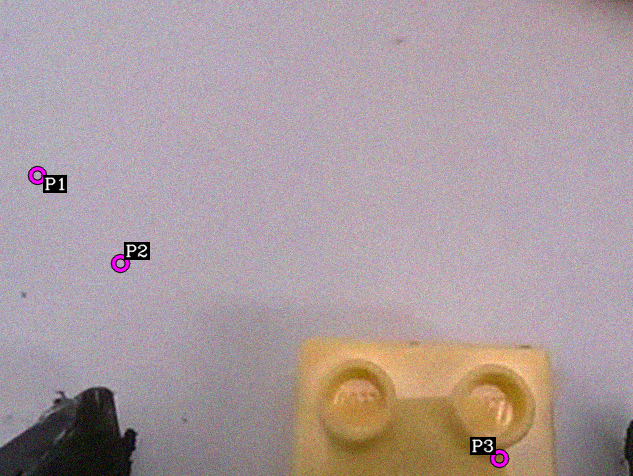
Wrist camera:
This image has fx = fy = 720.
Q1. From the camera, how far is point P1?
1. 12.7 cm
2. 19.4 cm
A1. 1.

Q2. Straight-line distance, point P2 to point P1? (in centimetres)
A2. 2.3 cm.

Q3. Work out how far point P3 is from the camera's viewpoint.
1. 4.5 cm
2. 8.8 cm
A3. 2.

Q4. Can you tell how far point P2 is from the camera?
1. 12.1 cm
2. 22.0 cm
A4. 1.

